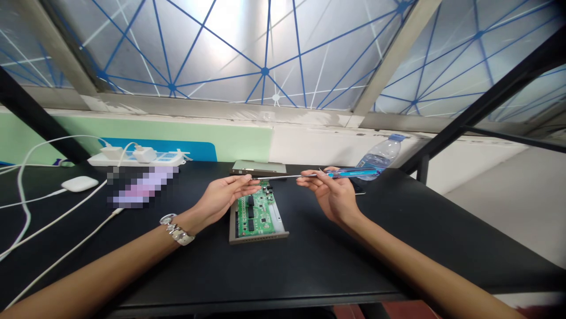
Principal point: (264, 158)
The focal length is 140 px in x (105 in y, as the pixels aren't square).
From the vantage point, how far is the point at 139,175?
1.148 ft

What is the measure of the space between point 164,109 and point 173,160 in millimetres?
212

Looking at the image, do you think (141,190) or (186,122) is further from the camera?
(186,122)

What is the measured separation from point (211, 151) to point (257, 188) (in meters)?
0.275

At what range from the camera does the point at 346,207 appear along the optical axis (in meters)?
0.226

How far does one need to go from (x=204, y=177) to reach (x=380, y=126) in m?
0.742

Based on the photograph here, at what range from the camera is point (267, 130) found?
43.5 centimetres

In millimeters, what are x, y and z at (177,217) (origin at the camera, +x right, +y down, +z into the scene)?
(-131, 117, 209)

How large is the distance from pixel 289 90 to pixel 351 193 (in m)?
0.404

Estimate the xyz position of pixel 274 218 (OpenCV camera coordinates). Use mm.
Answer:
(22, 168, 292)

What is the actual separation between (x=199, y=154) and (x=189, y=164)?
56mm

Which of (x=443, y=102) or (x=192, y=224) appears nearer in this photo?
(x=192, y=224)

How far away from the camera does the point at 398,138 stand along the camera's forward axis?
1.223 ft

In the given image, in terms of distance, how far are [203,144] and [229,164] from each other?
13.2cm

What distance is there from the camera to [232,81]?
40.0 cm

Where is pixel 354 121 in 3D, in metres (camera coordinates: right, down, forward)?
(0.321, -0.173, 0.497)

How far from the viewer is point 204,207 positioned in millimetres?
223

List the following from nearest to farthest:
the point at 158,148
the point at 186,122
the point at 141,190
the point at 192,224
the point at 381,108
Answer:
the point at 192,224
the point at 141,190
the point at 186,122
the point at 158,148
the point at 381,108

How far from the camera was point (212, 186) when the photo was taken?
271mm

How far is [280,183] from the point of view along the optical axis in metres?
0.406

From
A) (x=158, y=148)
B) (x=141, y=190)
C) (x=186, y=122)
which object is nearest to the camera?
(x=141, y=190)

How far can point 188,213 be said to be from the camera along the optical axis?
21.4cm

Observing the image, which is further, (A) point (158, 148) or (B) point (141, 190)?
(A) point (158, 148)
